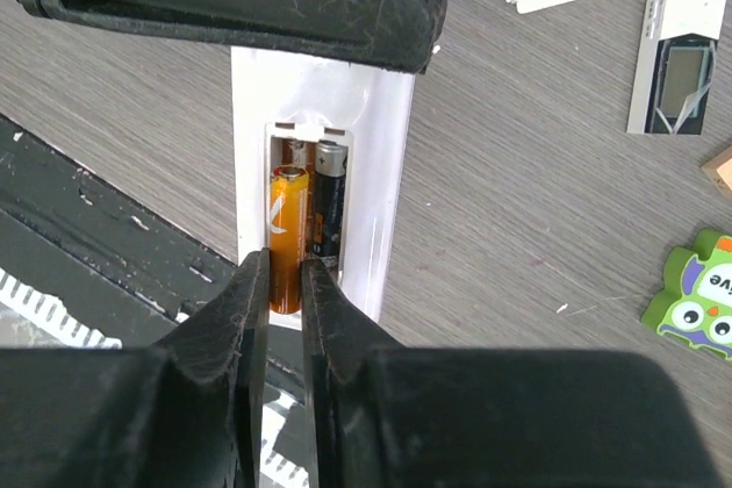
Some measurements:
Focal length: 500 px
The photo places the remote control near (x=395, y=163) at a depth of 0.136 meters.
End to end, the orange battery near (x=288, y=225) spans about 0.043 meters.
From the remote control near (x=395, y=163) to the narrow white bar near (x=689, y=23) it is 0.241 meters.
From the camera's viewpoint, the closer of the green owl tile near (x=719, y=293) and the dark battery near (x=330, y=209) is the dark battery.
